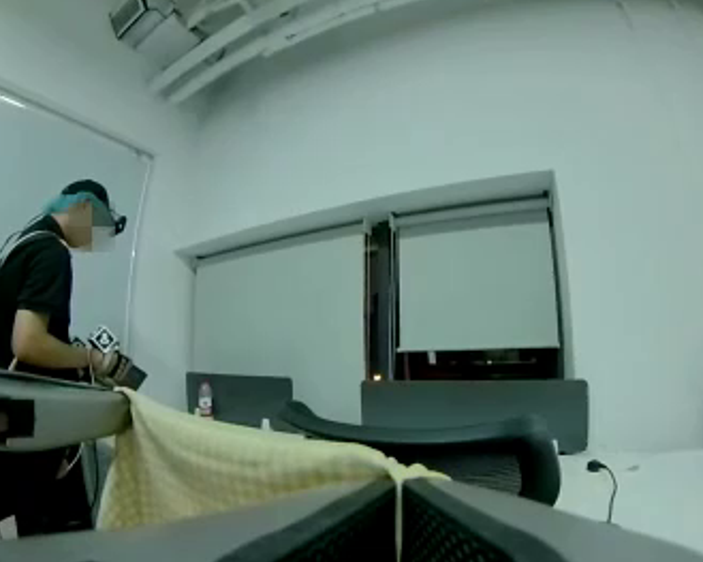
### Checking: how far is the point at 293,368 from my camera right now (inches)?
62.5 inches

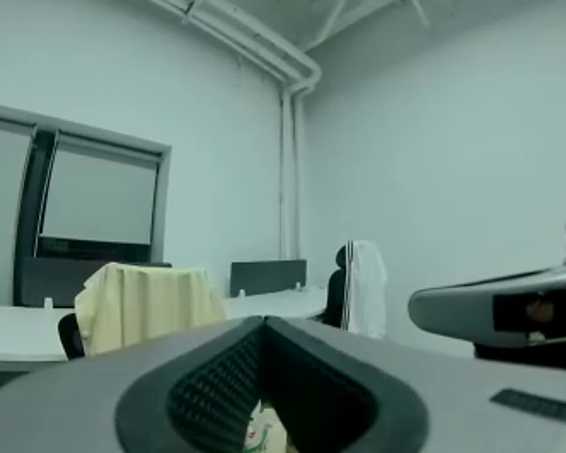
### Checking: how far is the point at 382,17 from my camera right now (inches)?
78.3 inches

